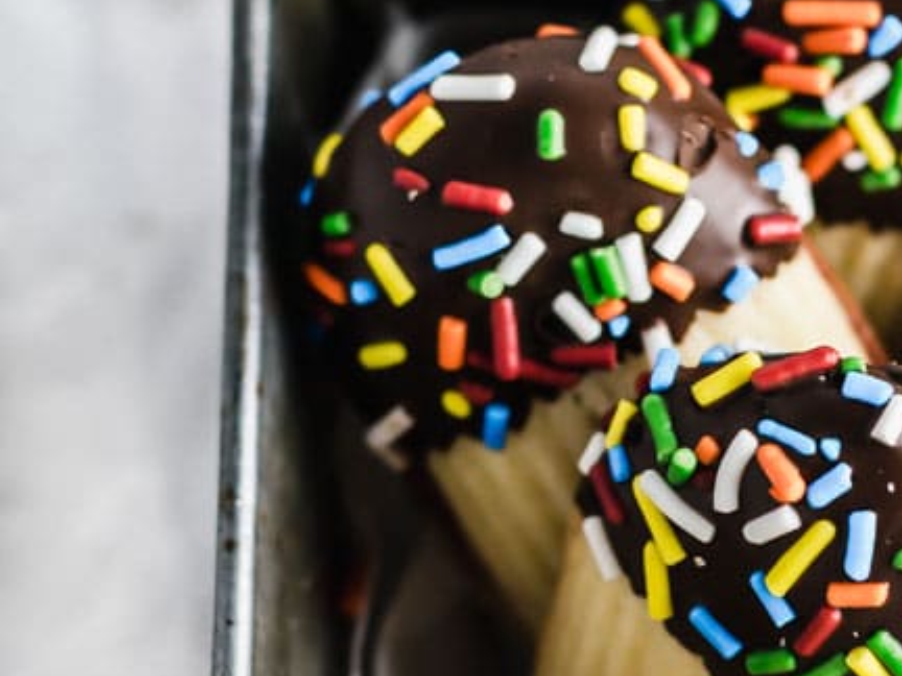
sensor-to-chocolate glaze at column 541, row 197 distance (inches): 12.4
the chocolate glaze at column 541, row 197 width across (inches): 1.6
